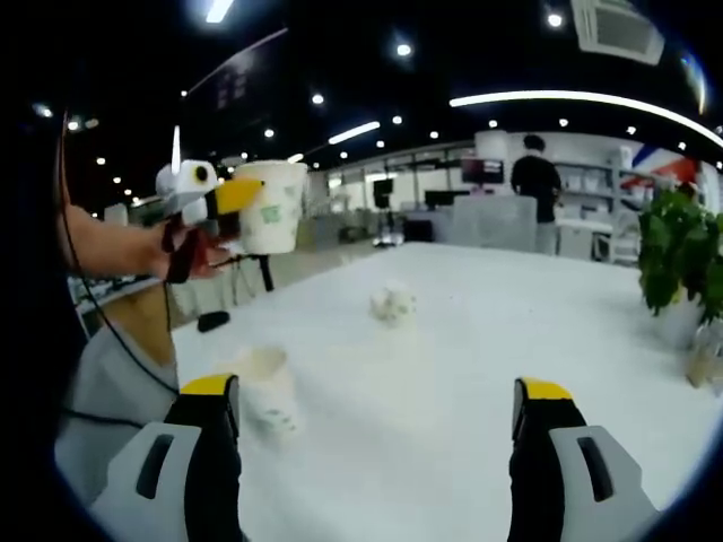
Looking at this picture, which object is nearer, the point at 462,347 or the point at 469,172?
the point at 462,347

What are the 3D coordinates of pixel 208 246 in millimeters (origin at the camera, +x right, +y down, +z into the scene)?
(-206, -35, 247)

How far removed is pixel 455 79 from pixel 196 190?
397.4cm

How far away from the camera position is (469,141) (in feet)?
15.73

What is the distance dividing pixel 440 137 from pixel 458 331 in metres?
5.88

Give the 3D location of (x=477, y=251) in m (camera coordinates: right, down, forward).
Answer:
(0.475, -0.107, 1.025)

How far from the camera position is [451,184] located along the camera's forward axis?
17.461 ft

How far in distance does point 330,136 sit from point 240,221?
17.808ft

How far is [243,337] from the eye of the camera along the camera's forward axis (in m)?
0.46

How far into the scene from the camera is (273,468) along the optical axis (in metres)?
0.18

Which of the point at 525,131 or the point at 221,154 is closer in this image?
the point at 525,131

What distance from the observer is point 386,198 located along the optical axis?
5.06 meters

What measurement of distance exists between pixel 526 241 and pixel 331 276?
872mm

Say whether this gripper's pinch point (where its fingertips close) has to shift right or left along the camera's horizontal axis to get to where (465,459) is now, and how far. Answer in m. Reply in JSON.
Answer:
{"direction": "right", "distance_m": 0.083}

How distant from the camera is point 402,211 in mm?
5462

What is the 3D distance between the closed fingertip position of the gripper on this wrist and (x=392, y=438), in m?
0.16

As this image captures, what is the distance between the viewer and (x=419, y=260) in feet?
3.14

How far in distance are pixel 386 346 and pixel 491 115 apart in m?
5.32

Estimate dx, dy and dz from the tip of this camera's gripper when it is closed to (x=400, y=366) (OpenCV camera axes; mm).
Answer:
(30, 86, 221)

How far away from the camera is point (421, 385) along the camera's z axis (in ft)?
0.99

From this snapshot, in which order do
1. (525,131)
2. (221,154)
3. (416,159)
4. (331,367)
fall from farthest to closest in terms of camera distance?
1. (416,159)
2. (221,154)
3. (525,131)
4. (331,367)

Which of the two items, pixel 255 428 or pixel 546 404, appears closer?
pixel 546 404

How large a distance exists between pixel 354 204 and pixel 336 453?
19.454 feet

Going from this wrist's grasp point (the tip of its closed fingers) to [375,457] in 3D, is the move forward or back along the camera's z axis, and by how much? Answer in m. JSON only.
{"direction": "forward", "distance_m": 0.069}

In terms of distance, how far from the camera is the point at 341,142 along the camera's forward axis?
5.45 m

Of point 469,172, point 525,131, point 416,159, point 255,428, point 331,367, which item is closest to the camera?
point 255,428

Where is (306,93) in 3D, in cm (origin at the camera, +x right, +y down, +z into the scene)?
(-102.2, -277.7, 278.5)
